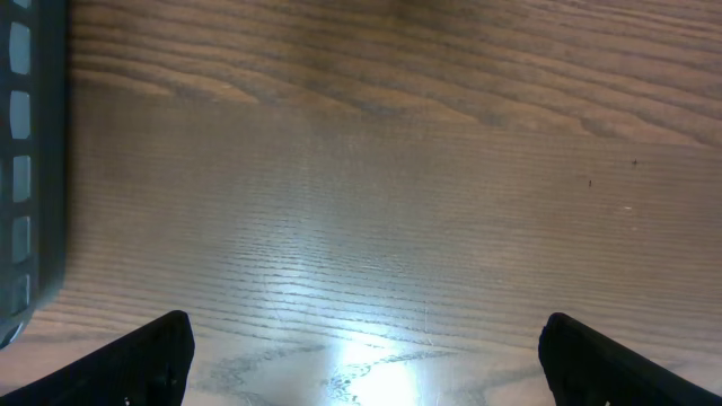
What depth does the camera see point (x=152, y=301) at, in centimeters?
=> Roughly 28.0 cm
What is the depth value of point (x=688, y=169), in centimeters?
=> Roughly 28.6 cm
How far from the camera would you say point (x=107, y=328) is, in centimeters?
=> Roughly 28.1 cm
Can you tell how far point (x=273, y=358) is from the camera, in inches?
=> Roughly 11.5 in
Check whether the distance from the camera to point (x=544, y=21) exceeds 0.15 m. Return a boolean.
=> True
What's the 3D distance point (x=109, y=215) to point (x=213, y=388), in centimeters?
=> Roughly 15.7 cm
